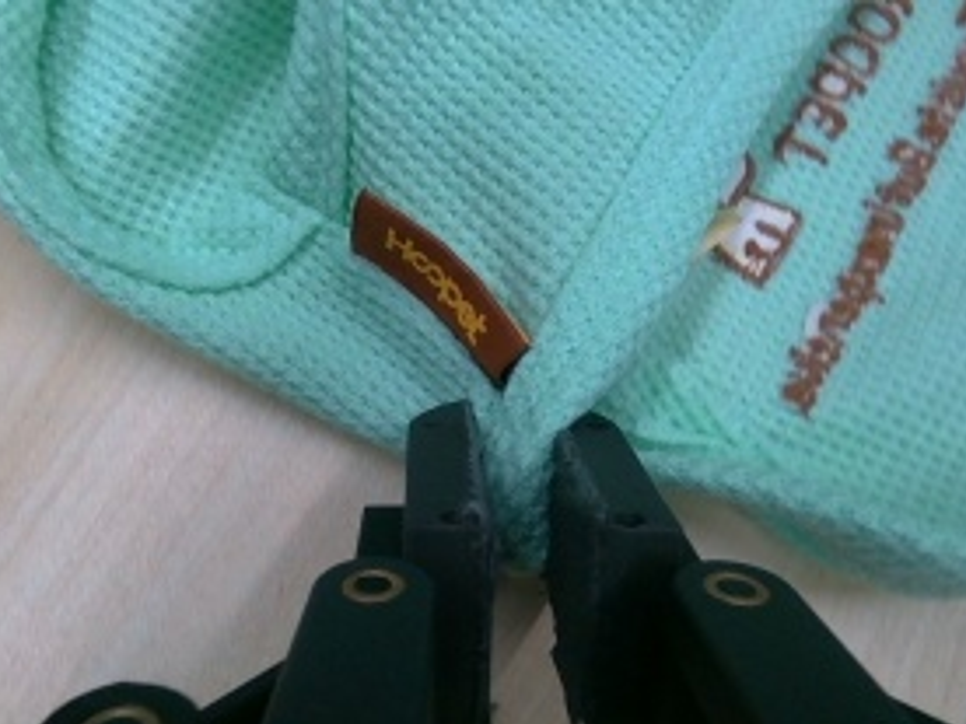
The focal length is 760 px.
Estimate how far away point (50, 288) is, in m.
0.125
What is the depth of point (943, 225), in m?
0.107
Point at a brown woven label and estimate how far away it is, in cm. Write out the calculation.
Location: (439, 285)
Edges: (354, 203), (517, 362)
Size in the image = sqrt((517 - 354)^2 + (362 - 203)^2) = 228 px
True size ≈ 2.9 cm
Depth = focal length * true size / size in the image = 760 * 2.9 / 228 = 9.7 cm
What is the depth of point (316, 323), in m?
0.101
